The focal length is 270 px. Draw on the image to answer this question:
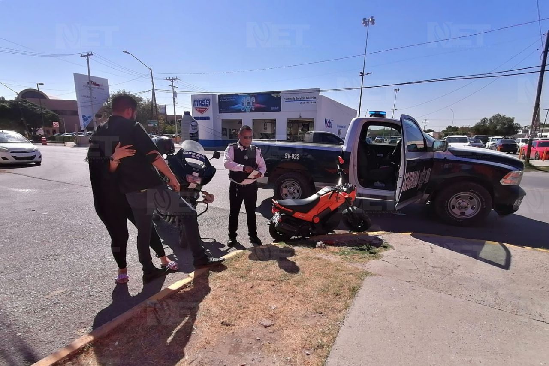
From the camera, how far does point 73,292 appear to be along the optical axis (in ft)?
9.18

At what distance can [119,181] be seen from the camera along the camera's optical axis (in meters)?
2.66

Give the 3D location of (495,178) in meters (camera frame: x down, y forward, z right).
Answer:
(-0.08, 4.77, 3.88)

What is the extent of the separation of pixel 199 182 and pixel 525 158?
21.9m

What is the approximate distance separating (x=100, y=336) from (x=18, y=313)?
1.07 m

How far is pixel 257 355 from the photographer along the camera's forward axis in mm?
1883

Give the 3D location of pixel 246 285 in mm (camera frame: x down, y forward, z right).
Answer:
(1031, 2730, -278)

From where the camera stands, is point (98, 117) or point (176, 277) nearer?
point (176, 277)

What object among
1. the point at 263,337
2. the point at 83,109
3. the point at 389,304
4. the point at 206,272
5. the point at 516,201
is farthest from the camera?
the point at 83,109

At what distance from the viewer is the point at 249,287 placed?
2699mm

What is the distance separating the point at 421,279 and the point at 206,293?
7.41ft

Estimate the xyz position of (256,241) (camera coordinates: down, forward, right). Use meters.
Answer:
(0.88, 4.11, -0.28)

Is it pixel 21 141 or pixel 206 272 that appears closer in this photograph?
pixel 206 272

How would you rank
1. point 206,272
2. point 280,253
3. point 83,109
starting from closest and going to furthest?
point 206,272
point 280,253
point 83,109

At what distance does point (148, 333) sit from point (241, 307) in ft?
2.44

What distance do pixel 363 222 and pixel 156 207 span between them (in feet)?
10.3

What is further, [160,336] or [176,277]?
[176,277]

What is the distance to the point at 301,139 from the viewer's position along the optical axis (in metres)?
23.5

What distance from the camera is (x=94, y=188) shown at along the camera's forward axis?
8.75ft

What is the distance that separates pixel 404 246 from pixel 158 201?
128 inches

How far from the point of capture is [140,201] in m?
2.73

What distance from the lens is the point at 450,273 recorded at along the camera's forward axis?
3.06 meters

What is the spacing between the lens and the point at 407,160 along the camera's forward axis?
4586mm
